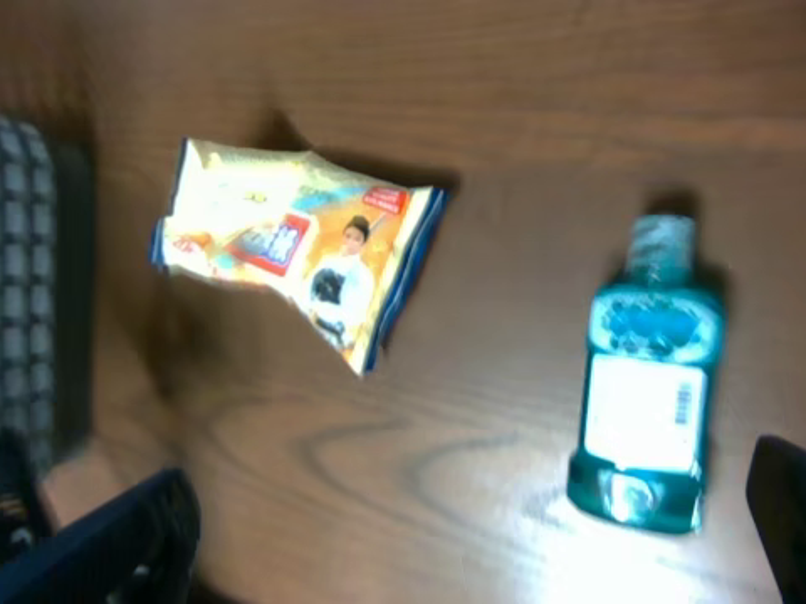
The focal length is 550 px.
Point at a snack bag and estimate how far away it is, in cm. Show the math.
Location: (282, 223)
Edges: (175, 188), (410, 286)
Size in pixels = √((410 - 175)² + (286 - 188)²) = 255 px
Real size ≈ 18.1 cm
Depth = focal length · real size / size in pixels = 550 · 18.1 / 255 = 39.0 cm
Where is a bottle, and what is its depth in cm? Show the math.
Location: (637, 463)
Edges: (630, 526), (668, 215)
Size in pixels = √((668 - 630)² + (526 - 215)²) = 313 px
Real size ≈ 17.0 cm
Depth = focal length · real size / size in pixels = 550 · 17.0 / 313 = 29.9 cm
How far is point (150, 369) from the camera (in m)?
0.50
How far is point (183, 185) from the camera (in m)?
0.38
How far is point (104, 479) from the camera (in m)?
0.54
